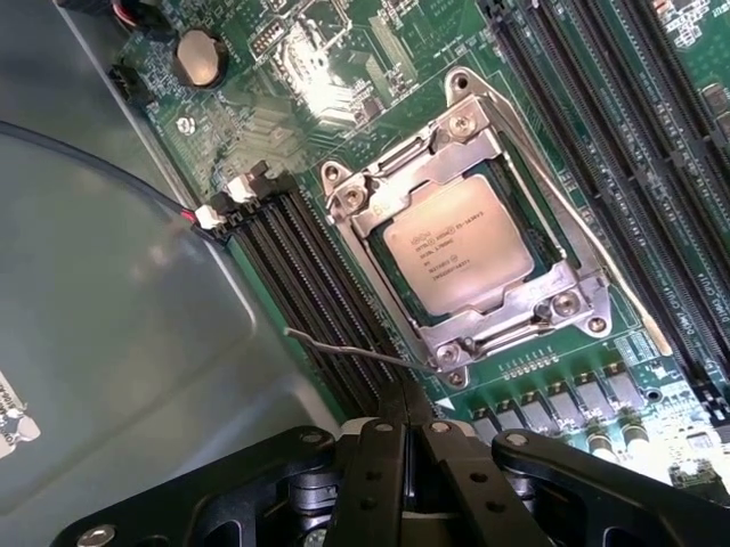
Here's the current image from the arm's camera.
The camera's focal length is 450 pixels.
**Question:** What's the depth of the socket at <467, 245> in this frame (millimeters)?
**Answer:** 156

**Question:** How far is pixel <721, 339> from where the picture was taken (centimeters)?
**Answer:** 14.1

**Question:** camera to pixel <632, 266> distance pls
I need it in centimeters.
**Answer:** 14.4

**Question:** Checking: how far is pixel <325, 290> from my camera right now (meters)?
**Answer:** 0.187

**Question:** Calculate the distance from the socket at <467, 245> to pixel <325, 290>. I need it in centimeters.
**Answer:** 6.2

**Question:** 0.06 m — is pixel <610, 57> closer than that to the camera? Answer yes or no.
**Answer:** no

